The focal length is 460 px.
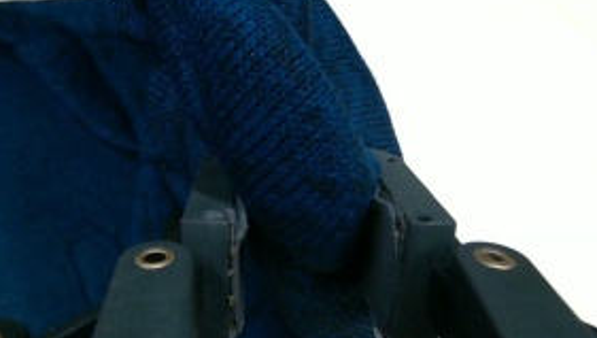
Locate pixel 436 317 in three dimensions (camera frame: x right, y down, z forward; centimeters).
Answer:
(2.3, 2.5, 7.9)

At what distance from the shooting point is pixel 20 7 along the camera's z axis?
20.9 centimetres

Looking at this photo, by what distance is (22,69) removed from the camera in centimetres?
19.8

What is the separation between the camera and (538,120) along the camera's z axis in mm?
248

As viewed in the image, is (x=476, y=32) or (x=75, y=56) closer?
(x=75, y=56)

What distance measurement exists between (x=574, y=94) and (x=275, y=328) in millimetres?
211

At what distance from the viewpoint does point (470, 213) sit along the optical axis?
0.705 ft

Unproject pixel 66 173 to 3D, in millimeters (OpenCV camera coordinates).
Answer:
(-95, 2, 182)

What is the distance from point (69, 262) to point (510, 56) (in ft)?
0.813

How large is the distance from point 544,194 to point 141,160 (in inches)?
7.28

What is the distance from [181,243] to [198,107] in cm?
2.6

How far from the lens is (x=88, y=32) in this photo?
20.9 cm

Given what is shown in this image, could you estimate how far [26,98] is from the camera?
0.633ft

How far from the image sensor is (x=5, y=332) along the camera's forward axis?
58 mm

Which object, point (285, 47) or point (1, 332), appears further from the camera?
point (285, 47)

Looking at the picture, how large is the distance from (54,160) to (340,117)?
0.488 feet

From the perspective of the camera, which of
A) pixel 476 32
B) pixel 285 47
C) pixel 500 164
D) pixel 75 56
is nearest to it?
pixel 285 47

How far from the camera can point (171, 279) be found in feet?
0.215

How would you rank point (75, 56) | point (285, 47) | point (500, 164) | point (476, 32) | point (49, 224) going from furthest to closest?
point (476, 32)
point (500, 164)
point (75, 56)
point (49, 224)
point (285, 47)

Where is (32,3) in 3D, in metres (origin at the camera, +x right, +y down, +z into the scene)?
(-0.131, -0.082, 0.214)

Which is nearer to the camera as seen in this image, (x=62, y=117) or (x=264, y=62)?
(x=264, y=62)

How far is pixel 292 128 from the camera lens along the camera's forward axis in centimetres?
8.0
